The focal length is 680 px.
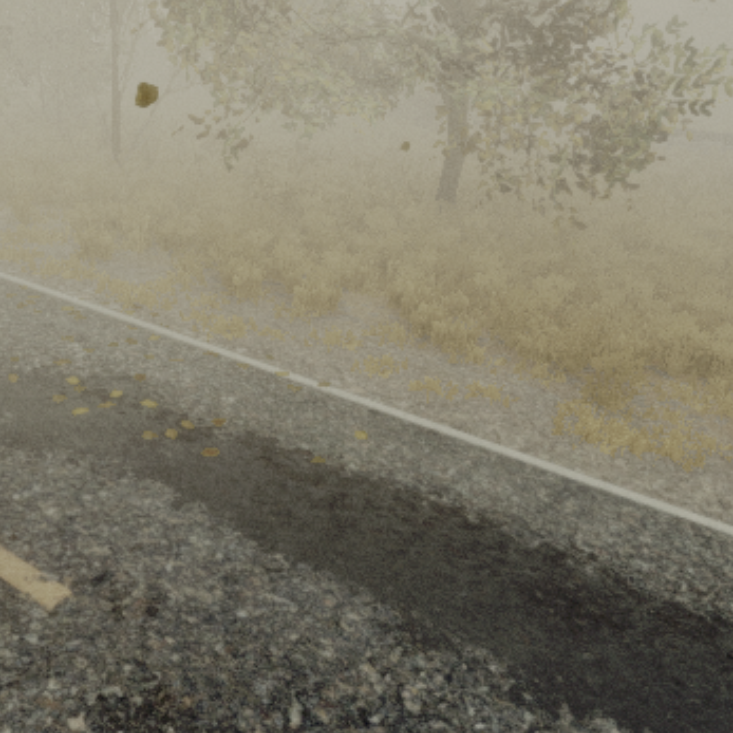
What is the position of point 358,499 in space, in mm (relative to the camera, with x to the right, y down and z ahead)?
(-82, 1001, 4955)

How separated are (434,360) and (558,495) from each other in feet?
9.62

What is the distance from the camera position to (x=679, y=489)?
244 inches

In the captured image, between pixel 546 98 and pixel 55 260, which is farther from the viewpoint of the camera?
pixel 546 98

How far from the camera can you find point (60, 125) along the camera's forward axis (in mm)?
18949

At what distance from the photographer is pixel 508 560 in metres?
4.57

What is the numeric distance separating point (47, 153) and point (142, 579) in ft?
46.8

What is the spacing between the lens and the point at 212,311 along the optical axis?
868cm

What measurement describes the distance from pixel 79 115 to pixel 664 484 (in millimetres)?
19588

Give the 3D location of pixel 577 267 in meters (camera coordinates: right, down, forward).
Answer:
(3.22, -1.47, 11.53)

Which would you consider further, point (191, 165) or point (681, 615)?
point (191, 165)

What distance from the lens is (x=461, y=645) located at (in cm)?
377

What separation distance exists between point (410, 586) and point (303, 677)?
1024mm

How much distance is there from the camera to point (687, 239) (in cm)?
1323

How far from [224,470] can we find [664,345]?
6077mm

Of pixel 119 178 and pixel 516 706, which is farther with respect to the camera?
pixel 119 178

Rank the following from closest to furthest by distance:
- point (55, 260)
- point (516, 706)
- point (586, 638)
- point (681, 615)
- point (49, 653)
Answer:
1. point (49, 653)
2. point (516, 706)
3. point (586, 638)
4. point (681, 615)
5. point (55, 260)

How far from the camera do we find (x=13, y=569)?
3.70 metres

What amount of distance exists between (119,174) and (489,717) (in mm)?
13575

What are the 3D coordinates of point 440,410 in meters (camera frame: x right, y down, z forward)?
(0.70, 0.48, 6.96)

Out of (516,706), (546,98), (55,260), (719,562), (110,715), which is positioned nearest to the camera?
(110,715)

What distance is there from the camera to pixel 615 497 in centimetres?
563

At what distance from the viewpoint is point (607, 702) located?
357cm
